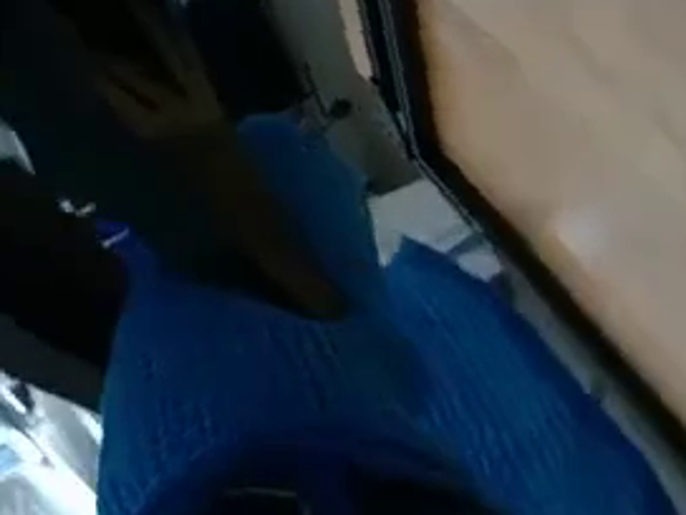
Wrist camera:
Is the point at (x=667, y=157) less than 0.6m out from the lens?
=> yep
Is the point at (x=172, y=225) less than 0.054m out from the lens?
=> nope
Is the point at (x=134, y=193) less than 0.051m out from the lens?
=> nope
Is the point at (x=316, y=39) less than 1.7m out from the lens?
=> nope
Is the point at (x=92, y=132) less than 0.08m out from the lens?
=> nope
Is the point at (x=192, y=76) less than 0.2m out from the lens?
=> yep
